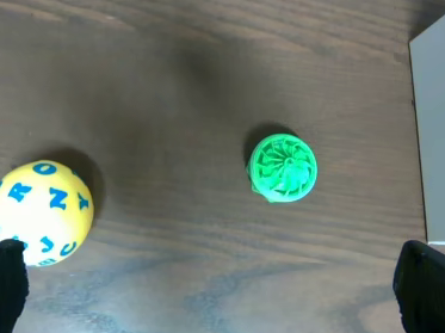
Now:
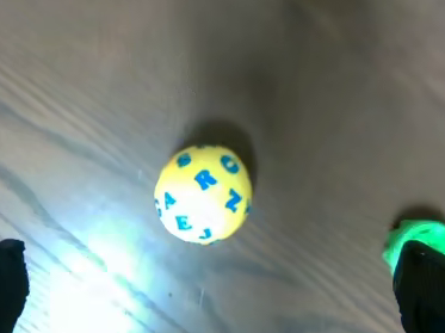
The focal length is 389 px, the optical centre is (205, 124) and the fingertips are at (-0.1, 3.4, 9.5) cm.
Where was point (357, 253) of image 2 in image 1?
[230, 199]
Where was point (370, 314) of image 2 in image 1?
[270, 248]
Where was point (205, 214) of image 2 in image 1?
[34, 225]
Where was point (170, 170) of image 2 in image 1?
out of view
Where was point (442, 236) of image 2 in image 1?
[283, 143]
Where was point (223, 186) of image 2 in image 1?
[41, 189]
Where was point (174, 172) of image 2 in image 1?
out of view
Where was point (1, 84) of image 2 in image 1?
out of view
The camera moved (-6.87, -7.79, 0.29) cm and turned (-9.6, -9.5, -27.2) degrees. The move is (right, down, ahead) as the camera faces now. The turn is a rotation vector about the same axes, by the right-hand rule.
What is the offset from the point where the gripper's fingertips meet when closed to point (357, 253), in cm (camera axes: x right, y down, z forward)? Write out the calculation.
In image 1: (230, 199)
Lens distortion: small
Corrected for the turn = (230, 199) rotated by (9.6, 9.5, 27.2) degrees = (270, 154)
Parallax in y = 154 − 253 = -99 px
Pixels from centre = 154 − 124 = 30 px
Depth = (focal length × move down − pixels from centre × move ahead) / parallax = (389 × (-7.79) − 30 × 0.29) / (-99) = (-3030.31 − 8.7) / (-99) = -3039.01 / (-99) = 30.7 cm
Right of the camera = (x − centre x) × depth / focal length = (357 − 205) × 30.7 / 389 = 12.0 cm
Down from the camera = (y − centre y) × depth / focal length = (253 − 124) × 30.7 / 389 = 10.2 cm
Offset = (right, down, depth) − fingertips = (12.0, 10.2, 30.7) − (-0.1, 3.4, 9.5) = (12.1, 6.8, 21.2) cm
Would the fingertips close on that exact spot? no
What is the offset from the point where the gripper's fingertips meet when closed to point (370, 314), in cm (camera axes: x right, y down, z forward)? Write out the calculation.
In image 1: (270, 248)
Lens distortion: small
Corrected for the turn = (270, 248) rotated by (9.6, 9.5, 27.2) degrees = (283, 214)
Parallax in y = 214 − 314 = -100 px
Pixels from centre = 214 − 124 = 90 px
Depth = (focal length × move down − pixels from centre × move ahead) / parallax = (389 × (-7.79) − 90 × 0.29) / (-100) = (-3030.31 − 26.1) / (-100) = -3056.41 / (-100) = 30.6 cm
Right of the camera ≈ 13.1 cm
Down from the camera ≈ 15.1 cm
Offset = (right, down, depth) − fingertips = (13.1, 15.1, 30.6) − (-0.1, 3.4, 9.5) = (13.2, 11.7, 21.1) cm
Would the fingertips close on that exact spot? no
